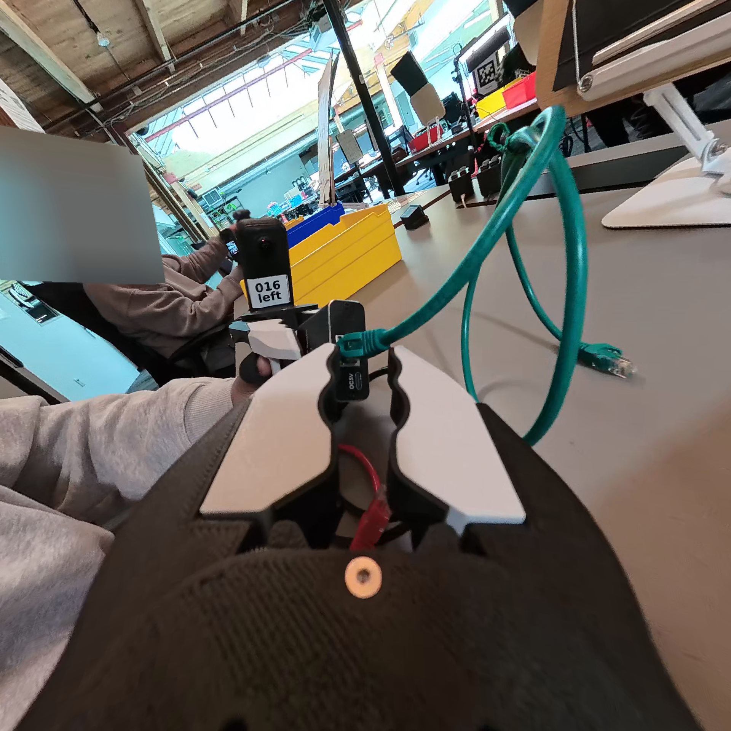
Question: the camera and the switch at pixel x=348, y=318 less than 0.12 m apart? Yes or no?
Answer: No.

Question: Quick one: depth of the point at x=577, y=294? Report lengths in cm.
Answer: 10 cm.

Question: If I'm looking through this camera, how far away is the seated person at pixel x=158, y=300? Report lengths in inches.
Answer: 39 in.

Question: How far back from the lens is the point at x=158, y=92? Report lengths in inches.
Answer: 182 in.

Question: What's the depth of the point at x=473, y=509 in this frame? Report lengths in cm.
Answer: 7 cm.

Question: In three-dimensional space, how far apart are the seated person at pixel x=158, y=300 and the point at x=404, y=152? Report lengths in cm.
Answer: 384 cm.

